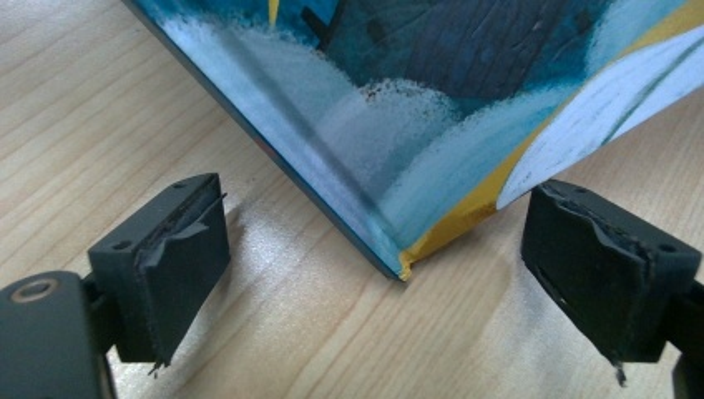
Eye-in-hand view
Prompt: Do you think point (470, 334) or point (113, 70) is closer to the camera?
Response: point (470, 334)

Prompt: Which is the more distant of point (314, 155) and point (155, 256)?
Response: point (314, 155)

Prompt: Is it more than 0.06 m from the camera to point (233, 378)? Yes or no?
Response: Yes.

